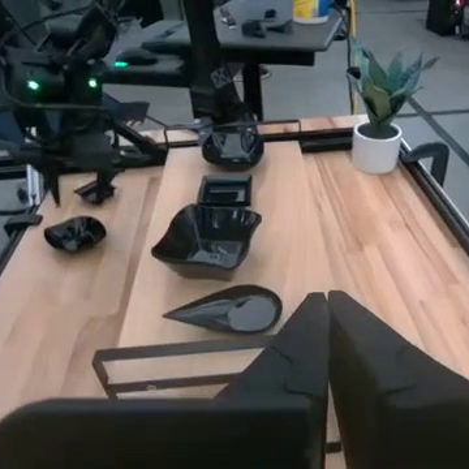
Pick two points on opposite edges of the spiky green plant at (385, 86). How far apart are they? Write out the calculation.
Physical span ≈ 14.8 cm
Edges: (374, 137), (392, 58)
Span in pixels = sqrt((392 - 374)^2 + (137 - 58)^2) = 81 px
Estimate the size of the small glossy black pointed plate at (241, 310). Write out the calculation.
Physical span ≈ 8.9 cm
Edges: (176, 309), (282, 309)
Span in pixels = 282 - 176 = 106 px
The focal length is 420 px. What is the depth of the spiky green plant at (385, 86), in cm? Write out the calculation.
Depth = focal length * physical span / span in pixels = 420 * 14.8 / 81 = 76.7 cm
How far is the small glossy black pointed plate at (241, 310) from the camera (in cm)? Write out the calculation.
Depth = focal length * physical span / span in pixels = 420 * 8.9 / 106 = 35.3 cm
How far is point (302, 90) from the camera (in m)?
3.29
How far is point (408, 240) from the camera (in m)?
0.69
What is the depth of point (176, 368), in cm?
33.4
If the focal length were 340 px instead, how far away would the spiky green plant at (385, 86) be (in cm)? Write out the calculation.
Depth = focal length * physical span / span in pixels = 340 * 14.8 / 81 = 62.1 cm
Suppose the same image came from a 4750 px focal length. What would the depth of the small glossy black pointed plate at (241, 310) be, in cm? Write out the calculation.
Depth = focal length * physical span / span in pixels = 4750 * 8.9 / 106 = 398.8 cm
